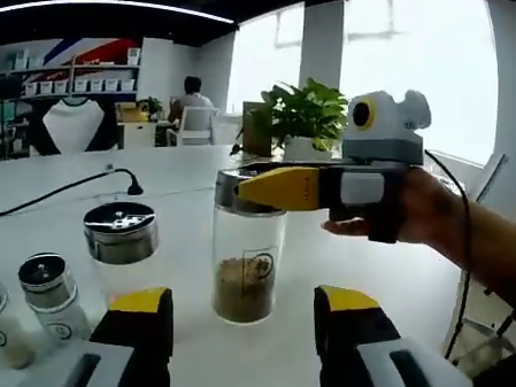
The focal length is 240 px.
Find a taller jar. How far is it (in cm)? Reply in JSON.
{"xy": [246, 226], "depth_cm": 15.7}
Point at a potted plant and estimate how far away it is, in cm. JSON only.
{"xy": [308, 123], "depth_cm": 86.0}
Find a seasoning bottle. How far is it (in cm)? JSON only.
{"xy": [66, 309], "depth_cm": 12.1}
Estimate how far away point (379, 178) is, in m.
0.146
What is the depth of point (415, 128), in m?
0.177
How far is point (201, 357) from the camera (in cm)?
16.9
